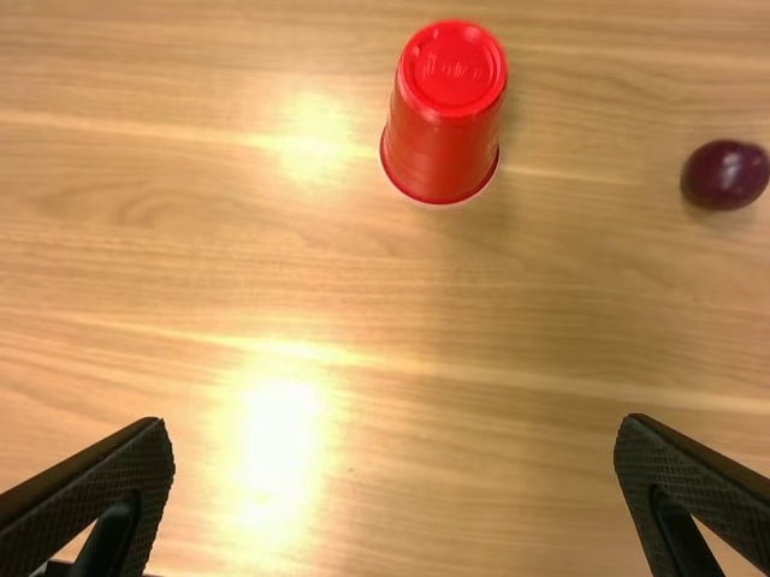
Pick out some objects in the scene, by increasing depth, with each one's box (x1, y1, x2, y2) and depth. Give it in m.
- red plastic cup: [380, 20, 508, 204], 0.287 m
- dark purple plum: [681, 139, 770, 210], 0.326 m

